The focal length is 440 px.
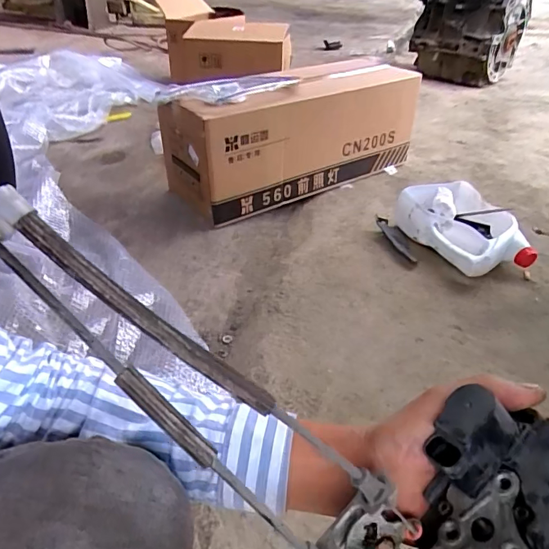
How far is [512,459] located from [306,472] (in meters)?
0.119

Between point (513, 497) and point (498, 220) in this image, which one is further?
point (498, 220)

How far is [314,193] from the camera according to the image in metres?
1.297

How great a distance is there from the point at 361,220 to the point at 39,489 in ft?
3.550

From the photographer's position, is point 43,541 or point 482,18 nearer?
point 43,541

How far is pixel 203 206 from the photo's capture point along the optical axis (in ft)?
3.847

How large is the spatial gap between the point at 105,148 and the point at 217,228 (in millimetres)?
726

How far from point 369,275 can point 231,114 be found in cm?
48.4

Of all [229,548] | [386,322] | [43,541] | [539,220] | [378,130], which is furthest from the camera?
[378,130]

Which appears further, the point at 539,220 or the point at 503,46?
the point at 503,46

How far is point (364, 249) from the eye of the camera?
108.4cm

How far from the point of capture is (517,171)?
1.461 metres

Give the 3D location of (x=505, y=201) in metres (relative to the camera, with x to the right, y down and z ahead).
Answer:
(0.674, -0.214, 1.296)

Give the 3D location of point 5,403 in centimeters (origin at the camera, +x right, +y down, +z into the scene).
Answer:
(-17.1, 8.2, 28.2)

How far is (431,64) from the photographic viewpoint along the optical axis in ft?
7.668

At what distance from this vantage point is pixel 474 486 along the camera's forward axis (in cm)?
24.2

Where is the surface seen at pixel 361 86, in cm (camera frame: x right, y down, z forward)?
(23.7, -51.0, 120.5)

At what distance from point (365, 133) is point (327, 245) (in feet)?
1.380

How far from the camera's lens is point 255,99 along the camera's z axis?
1.062 metres

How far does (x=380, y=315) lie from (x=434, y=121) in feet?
4.238

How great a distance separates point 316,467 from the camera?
281 mm

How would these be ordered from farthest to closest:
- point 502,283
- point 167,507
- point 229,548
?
point 502,283
point 229,548
point 167,507

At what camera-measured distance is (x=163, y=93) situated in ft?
3.719
